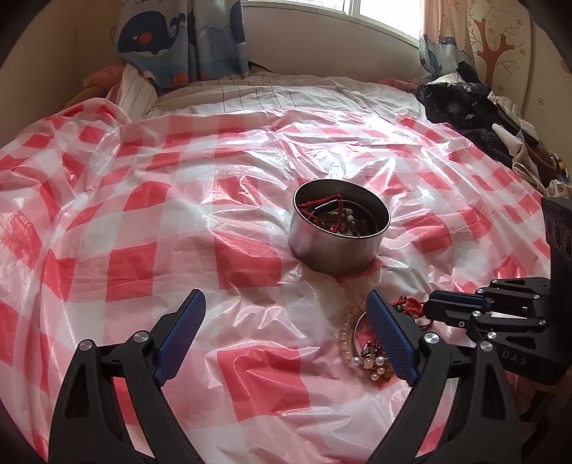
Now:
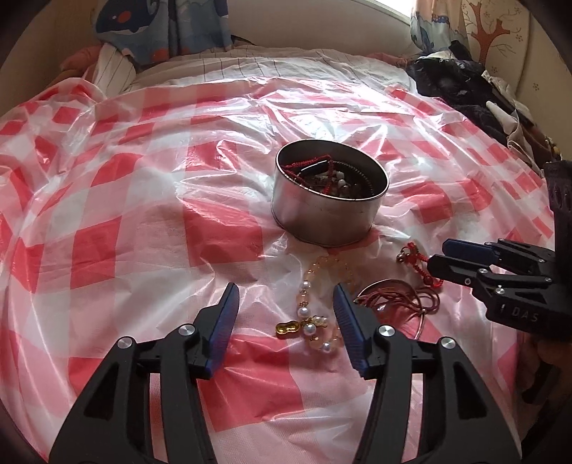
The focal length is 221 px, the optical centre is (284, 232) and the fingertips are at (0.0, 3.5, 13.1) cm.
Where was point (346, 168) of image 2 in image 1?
[355, 206]
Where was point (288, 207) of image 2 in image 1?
[303, 241]
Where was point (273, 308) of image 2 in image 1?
[288, 325]
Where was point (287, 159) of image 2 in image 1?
[303, 198]
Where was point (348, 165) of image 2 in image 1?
[355, 203]
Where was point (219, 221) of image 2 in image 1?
[245, 252]
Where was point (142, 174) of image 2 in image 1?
[174, 205]
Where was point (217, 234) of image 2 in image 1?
[243, 263]
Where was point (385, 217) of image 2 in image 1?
[387, 249]
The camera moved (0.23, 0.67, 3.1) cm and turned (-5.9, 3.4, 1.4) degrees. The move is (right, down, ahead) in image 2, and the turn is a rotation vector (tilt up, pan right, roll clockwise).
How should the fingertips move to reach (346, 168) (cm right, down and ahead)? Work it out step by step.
In image 1: (355, 206)
Lens distortion: too large to triangulate
Estimated depth ≈ 19.4 cm
Right of the camera ≈ 5.9 cm
Down from the camera ≈ -6.0 cm
From the fingertips = (right, down, depth) − fingertips = (5.9, -6.0, 19.4) − (0.0, 3.5, 13.1) = (5.9, -9.5, 6.3) cm
Would the fingertips close on that exact spot? no
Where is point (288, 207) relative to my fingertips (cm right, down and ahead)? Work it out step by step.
In image 1: (303, 241)
Lens distortion: small
With the camera's turn undone = (303, 241) rotated by (5.9, -3.4, -1.4) degrees = (290, 218)
Parallax in y = 218 − 207 = 11 px
Pixels from centre = 218 − 232 = -14 px
Depth = (focal length × move down − pixels from centre × move ahead) ÷ parallax = (221 × 0.67 − (-14) × 3.1) ÷ 11 = (148.07 − (-43.4)) ÷ 11 = 191.47 ÷ 11 = 17.4 cm
Right of the camera = (x − centre x) × depth ÷ focal length = (288 − 284) × 17.4 ÷ 221 = 0.3 cm
Down from the camera = (y − centre y) × depth ÷ focal length = (207 − 232) × 17.4 ÷ 221 = -2.0 cm
From the fingertips = (right, down, depth) − fingertips = (0.3, -2.0, 17.4) − (0.0, 3.5, 13.1) = (0.3, -5.5, 4.3) cm
Would the fingertips close on that exact spot? no
